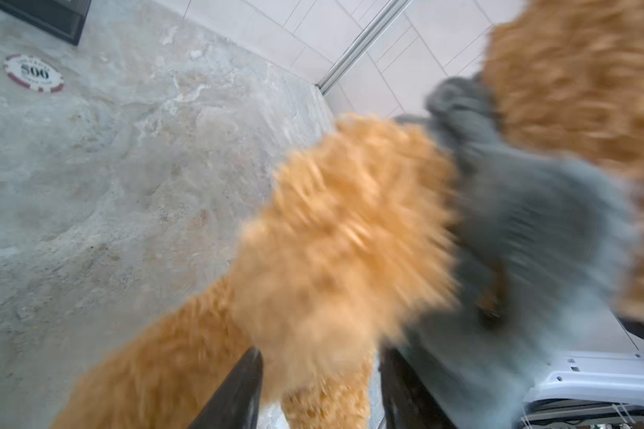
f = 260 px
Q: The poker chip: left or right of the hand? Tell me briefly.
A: It's left for the poker chip.
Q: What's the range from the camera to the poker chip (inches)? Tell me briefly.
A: Estimated at 10.0 in.
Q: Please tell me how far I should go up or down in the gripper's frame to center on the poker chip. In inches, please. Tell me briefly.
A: Target offset 3.5 in up.
